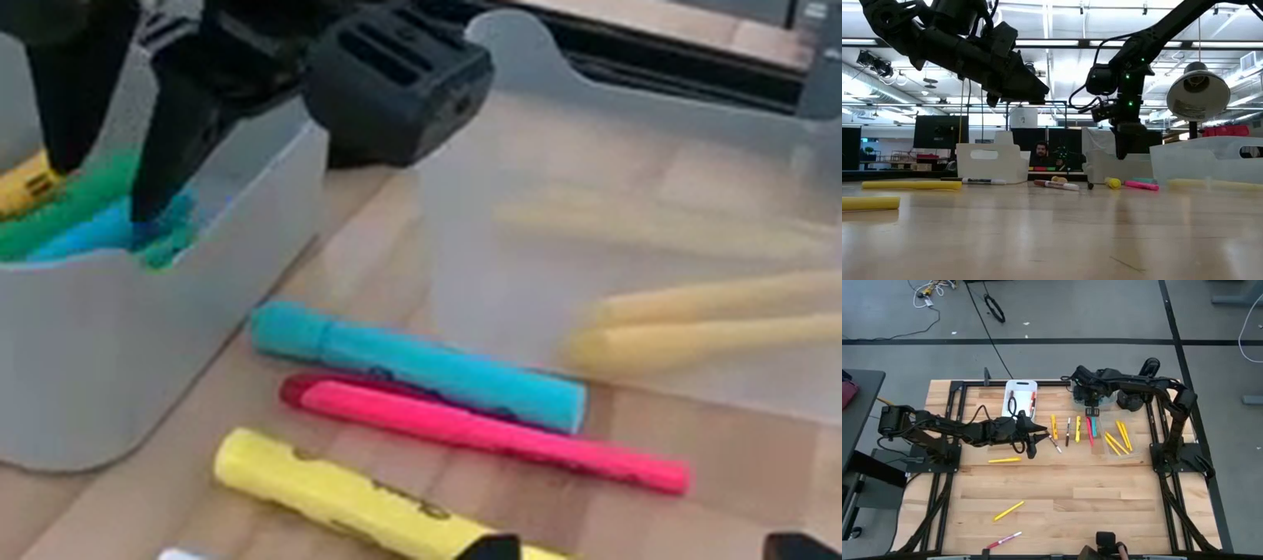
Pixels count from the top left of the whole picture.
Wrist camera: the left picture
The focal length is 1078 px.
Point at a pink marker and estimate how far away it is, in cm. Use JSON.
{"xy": [478, 428], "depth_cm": 35.0}
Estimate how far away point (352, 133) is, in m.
0.265
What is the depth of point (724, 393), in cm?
38.9
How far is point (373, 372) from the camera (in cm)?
36.6
